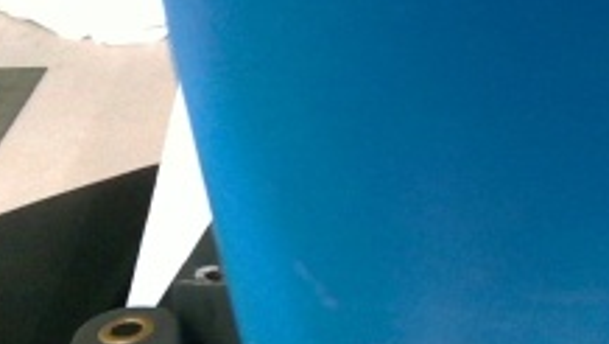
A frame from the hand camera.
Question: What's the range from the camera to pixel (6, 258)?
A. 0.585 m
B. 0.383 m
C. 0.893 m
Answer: B.

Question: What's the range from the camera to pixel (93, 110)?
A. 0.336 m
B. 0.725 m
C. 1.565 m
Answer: C.

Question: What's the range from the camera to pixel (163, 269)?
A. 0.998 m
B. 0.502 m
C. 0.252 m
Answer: C.

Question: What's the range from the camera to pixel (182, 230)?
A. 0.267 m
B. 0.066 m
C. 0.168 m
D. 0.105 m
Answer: A.

